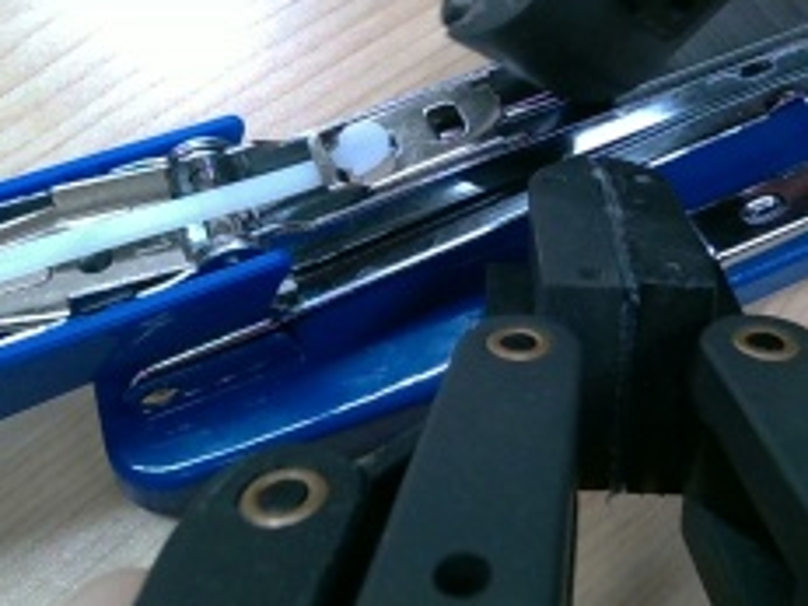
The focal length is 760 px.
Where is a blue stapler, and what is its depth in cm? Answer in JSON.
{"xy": [267, 306], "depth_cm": 9.7}
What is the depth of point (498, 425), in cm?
5.0
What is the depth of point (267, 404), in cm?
10.1
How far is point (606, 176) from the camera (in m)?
0.09
